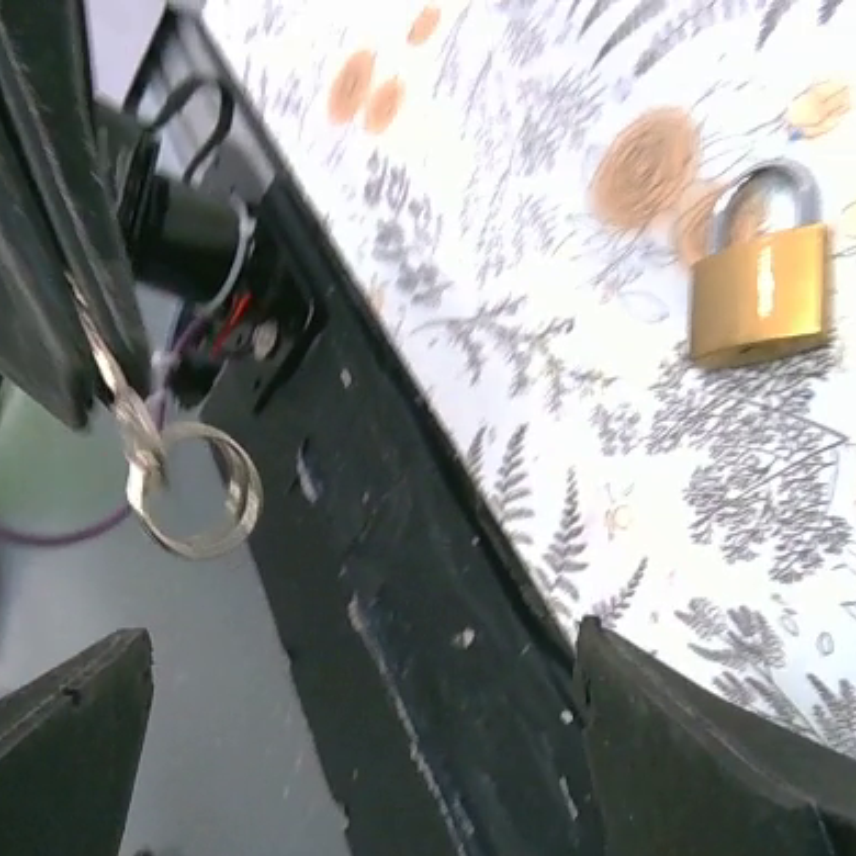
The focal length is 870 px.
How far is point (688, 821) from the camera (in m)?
0.10
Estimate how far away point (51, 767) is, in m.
0.10
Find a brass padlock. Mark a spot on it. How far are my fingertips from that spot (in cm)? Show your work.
Where the fingertips would meet: at (363, 647), depth ≈ 14.9 cm
Brass padlock: at (758, 306), depth ≈ 22.8 cm
Ahead = object depth − fingertip depth = 22.8 − 14.9 = 7.9 cm
Right of the fingertips ≈ 10.4 cm
Down from the fingertips ≈ -8.0 cm
Straight-line distance = √(ahead² + right² + down²) = √(7.9² + 10.4² + (-8.0)²) = 15.3 cm
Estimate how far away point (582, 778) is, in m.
0.27
